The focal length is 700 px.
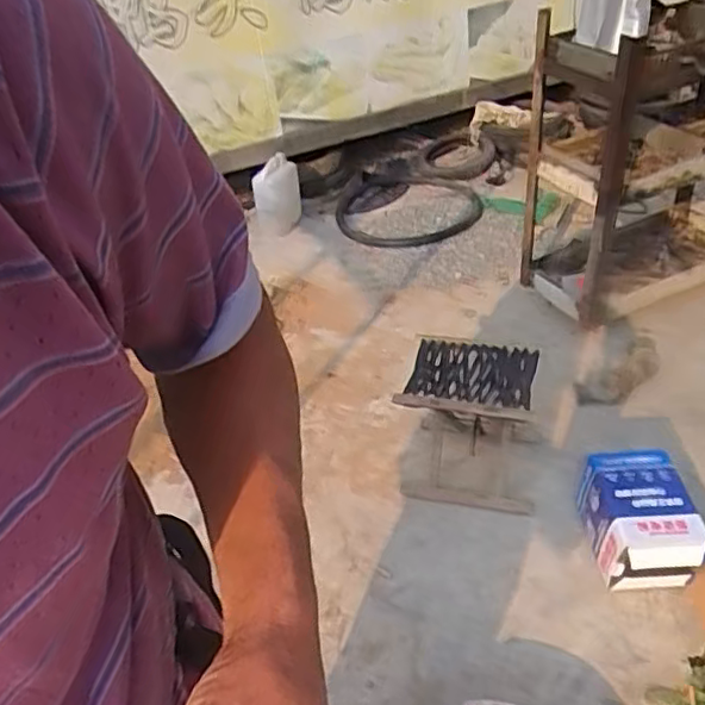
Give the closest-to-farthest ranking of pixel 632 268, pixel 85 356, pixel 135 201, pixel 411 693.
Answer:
1. pixel 85 356
2. pixel 135 201
3. pixel 411 693
4. pixel 632 268

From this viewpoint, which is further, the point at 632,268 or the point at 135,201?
the point at 632,268

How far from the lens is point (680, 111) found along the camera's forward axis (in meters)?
2.193

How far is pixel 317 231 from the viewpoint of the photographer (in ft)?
9.276

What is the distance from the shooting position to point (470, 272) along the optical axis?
2443 mm

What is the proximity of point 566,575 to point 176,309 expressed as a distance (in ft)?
4.365

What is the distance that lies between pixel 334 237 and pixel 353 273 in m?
0.273

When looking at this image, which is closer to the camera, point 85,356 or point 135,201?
point 85,356

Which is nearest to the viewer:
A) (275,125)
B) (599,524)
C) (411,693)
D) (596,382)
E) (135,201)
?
(135,201)

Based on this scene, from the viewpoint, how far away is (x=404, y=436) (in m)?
1.814

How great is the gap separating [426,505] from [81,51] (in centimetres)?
147.6

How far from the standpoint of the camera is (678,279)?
6.893 ft

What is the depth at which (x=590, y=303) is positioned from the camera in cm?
206.2

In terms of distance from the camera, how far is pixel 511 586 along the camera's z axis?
1.463 meters

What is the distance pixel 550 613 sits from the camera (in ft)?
4.625

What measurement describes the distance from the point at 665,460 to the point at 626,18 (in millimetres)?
1011

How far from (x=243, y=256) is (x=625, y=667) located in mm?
1279

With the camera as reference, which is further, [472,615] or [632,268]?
[632,268]

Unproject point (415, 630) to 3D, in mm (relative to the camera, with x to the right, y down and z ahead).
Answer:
(125, 557, 1408)

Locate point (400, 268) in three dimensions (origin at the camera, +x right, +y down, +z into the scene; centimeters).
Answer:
(17.2, -30.0, 251.5)

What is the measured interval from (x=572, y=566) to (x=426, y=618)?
13.09 inches

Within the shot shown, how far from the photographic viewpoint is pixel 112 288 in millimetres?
282

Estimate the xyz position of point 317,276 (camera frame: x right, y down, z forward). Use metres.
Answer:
(-0.124, -0.267, 2.482)
